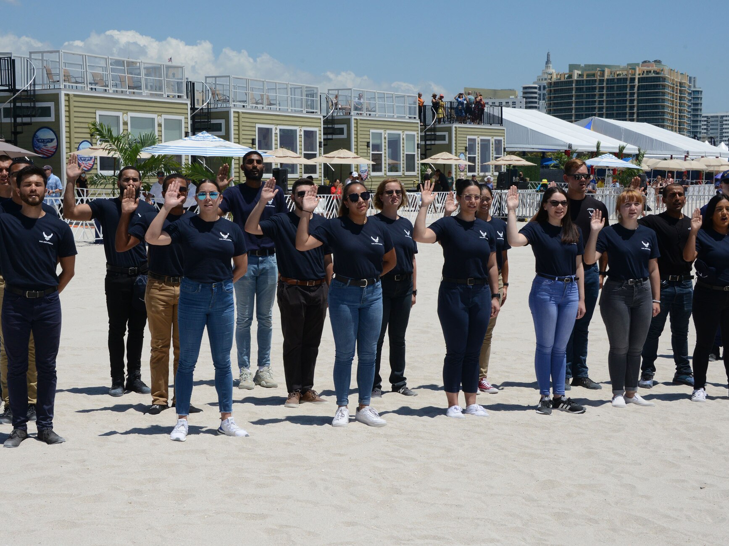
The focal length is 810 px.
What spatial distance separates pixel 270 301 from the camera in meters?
6.96

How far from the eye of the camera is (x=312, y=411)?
6.36m

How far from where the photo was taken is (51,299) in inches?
202

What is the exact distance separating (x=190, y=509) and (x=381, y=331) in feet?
8.61

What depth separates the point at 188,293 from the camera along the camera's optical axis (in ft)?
17.5

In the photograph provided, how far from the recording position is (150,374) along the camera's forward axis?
6805 millimetres

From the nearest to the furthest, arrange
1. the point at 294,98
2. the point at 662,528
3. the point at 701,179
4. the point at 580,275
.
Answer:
the point at 662,528
the point at 580,275
the point at 294,98
the point at 701,179

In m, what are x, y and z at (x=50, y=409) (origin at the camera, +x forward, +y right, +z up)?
(5.30, -2.06, -0.90)

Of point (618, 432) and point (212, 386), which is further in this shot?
point (212, 386)

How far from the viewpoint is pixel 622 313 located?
252 inches

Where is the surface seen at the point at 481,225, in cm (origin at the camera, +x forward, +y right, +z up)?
(606, 87, 35)

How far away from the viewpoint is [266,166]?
2876cm

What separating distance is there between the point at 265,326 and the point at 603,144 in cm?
4157

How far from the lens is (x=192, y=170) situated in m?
21.8

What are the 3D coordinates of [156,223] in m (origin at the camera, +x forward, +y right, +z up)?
(5.19, -1.33, 0.32)

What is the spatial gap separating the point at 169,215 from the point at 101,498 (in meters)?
2.39

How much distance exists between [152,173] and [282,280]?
1667 centimetres

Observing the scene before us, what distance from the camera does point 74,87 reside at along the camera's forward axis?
75.0ft

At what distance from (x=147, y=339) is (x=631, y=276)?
206 inches

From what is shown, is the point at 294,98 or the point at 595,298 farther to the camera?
the point at 294,98

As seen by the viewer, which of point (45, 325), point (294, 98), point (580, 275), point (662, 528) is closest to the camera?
point (662, 528)

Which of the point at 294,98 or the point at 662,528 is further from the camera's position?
the point at 294,98

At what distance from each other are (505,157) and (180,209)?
32026mm
